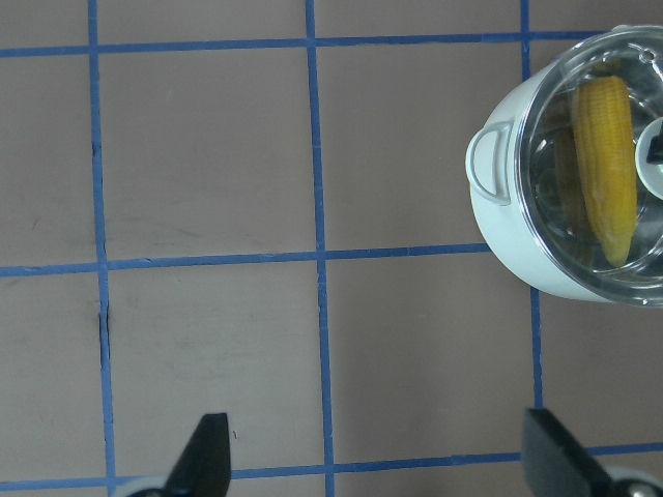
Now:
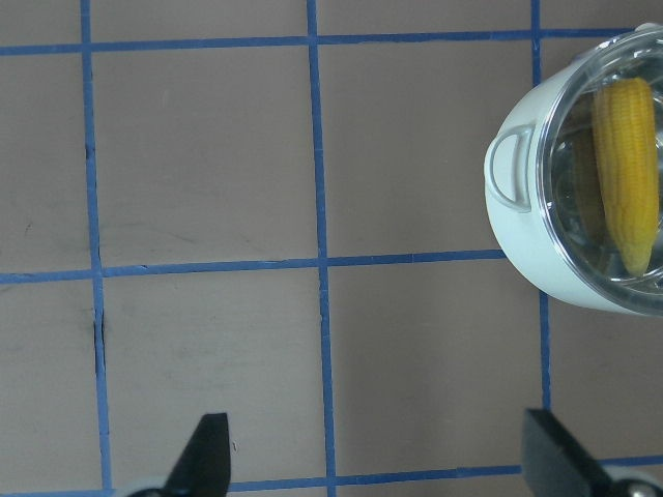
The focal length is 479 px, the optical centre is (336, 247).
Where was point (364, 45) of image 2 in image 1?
[360, 47]
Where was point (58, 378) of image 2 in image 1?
[64, 368]
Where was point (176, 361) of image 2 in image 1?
[179, 352]
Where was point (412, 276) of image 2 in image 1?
[407, 269]
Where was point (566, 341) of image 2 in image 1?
[556, 331]
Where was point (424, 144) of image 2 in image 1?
[418, 142]
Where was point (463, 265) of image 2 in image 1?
[456, 258]
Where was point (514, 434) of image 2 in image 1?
[506, 422]
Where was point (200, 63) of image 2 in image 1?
[203, 64]
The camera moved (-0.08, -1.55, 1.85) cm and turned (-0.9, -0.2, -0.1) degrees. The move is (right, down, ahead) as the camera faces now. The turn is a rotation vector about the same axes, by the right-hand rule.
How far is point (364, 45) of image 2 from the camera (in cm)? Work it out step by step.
In image 1: (360, 47)
Lens distortion: small
Corrected for the turn = (360, 47) rotated by (0.9, 0.2, 0.1) degrees = (362, 38)
Shift in y = 38 - 45 = -7 px, too small to triangulate
Estimated depth ≈ 51.6 cm
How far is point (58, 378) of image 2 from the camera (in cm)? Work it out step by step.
In image 1: (64, 368)
Lens distortion: small
Corrected for the turn = (64, 368) rotated by (0.9, 0.2, 0.1) degrees = (67, 359)
Shift in y = 359 - 378 = -19 px
Pixels from centre = 359 - 247 = 112 px
Depth = (focal length · move down - pixels from centre · move ahead) / shift = (479 · (-1.55) - 112 · 1.85) / (-19) = (-742.45 - 207.2) / (-19) = -949.65 / (-19) = 50.0 cm
